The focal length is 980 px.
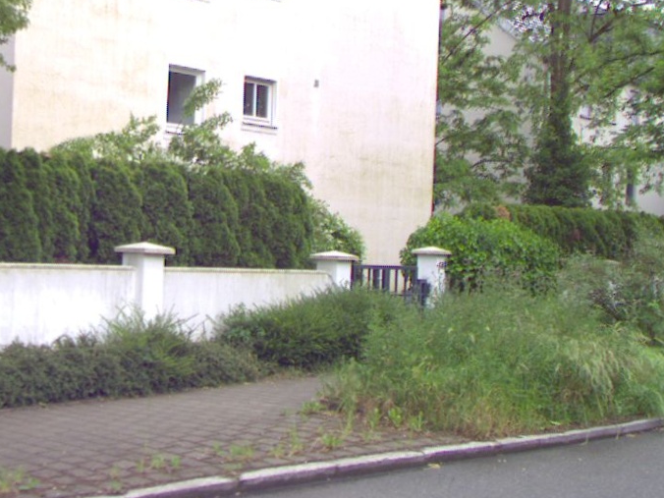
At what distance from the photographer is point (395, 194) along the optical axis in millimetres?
23301

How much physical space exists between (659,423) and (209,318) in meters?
4.91

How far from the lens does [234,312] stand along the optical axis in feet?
39.2

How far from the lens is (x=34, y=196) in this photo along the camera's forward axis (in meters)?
10.1

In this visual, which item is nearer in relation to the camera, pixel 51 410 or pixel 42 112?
pixel 51 410

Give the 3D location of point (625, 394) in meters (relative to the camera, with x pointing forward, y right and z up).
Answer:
(9.90, 2.60, -1.29)

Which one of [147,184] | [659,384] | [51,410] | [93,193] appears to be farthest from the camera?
[147,184]

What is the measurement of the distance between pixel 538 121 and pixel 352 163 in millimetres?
15613

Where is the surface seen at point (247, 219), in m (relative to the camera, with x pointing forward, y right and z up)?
(13.10, -1.13, 0.38)

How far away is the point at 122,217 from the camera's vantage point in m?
11.2

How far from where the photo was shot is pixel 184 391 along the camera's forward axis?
9.65 metres

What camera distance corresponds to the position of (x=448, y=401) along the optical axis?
861 centimetres

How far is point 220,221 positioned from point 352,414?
4535mm

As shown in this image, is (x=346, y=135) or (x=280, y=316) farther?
(x=346, y=135)

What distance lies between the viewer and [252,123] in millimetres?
19909

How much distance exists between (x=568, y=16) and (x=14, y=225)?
74.1 feet

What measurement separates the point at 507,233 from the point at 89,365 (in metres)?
10.1

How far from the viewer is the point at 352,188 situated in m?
22.2

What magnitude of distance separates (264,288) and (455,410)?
482 cm

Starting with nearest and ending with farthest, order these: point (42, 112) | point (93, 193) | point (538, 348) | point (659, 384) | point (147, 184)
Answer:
point (538, 348)
point (659, 384)
point (93, 193)
point (147, 184)
point (42, 112)

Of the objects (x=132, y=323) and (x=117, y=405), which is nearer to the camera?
(x=117, y=405)

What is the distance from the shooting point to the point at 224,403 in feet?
29.2

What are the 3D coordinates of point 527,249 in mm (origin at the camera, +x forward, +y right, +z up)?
(17845, 3183, -12)
